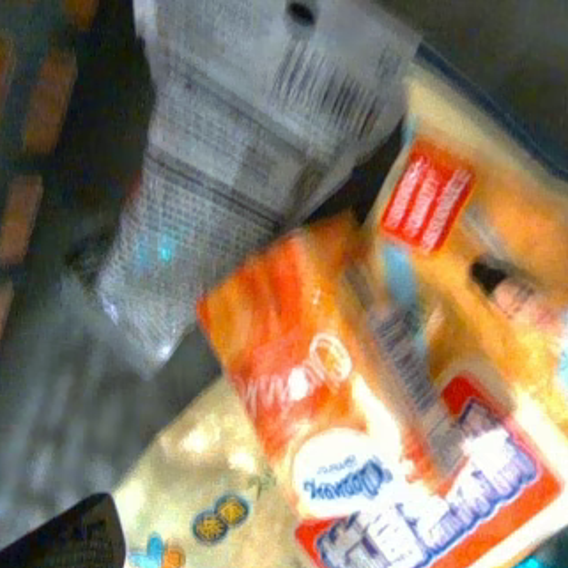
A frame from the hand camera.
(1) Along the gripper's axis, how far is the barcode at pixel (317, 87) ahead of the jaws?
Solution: 100 mm
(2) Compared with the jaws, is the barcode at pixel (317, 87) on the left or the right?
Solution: Left
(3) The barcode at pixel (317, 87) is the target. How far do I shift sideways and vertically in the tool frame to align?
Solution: Left: 13 mm, up: 60 mm
